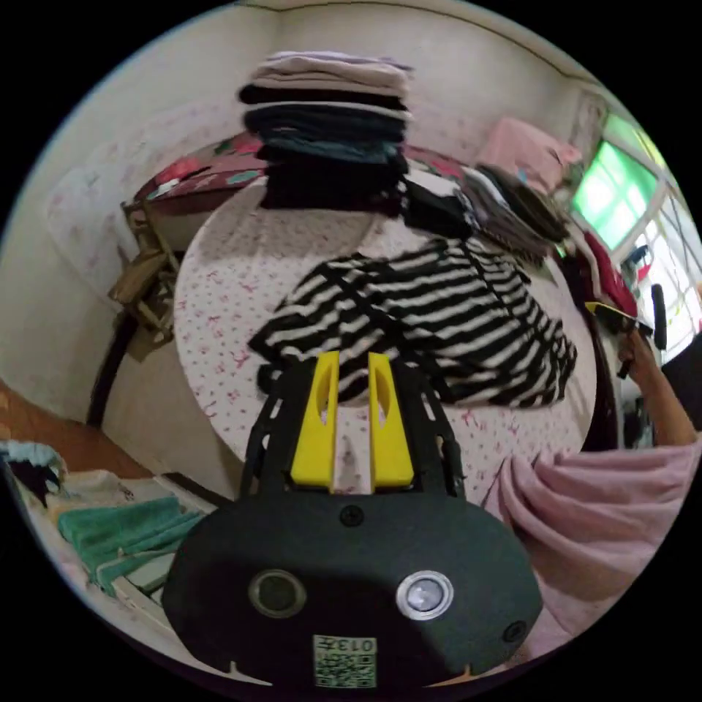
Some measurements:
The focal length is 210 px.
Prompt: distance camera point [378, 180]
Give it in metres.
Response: 0.411

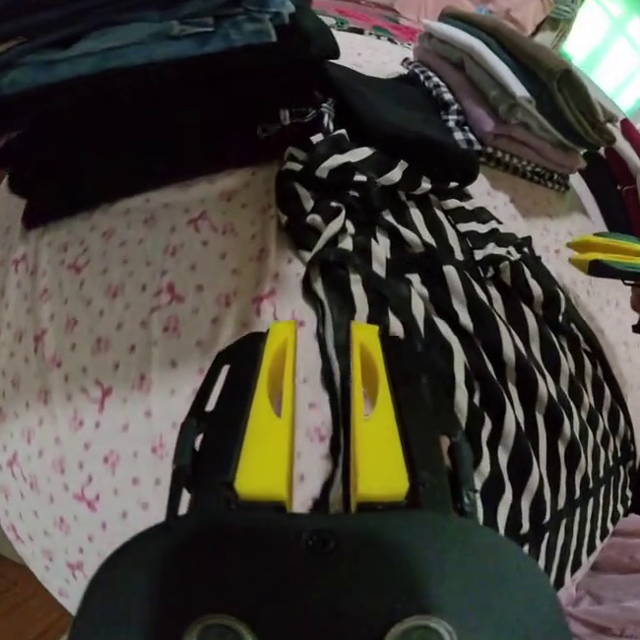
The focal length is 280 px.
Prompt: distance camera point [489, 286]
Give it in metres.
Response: 0.280

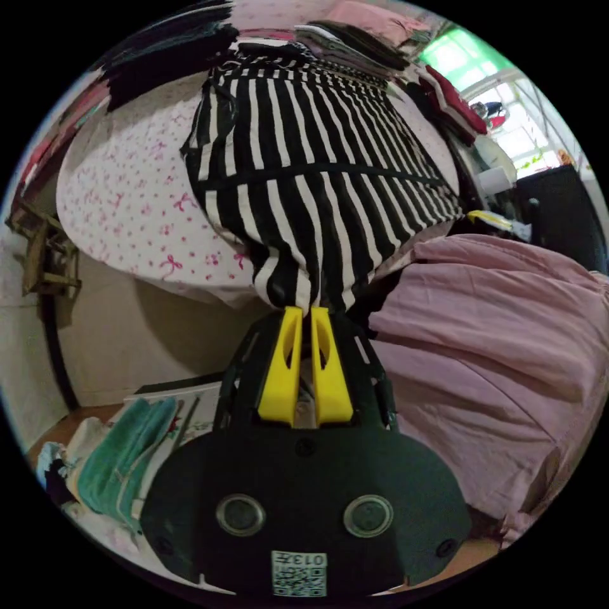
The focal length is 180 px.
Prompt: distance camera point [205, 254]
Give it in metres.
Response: 0.193

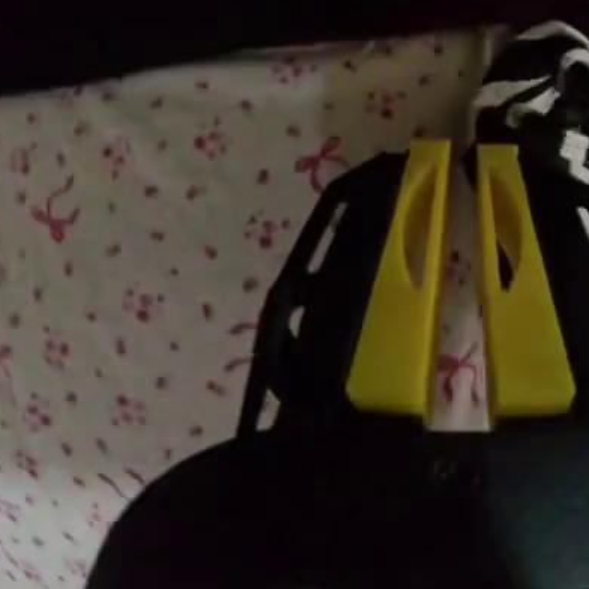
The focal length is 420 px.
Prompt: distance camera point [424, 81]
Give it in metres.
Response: 0.188

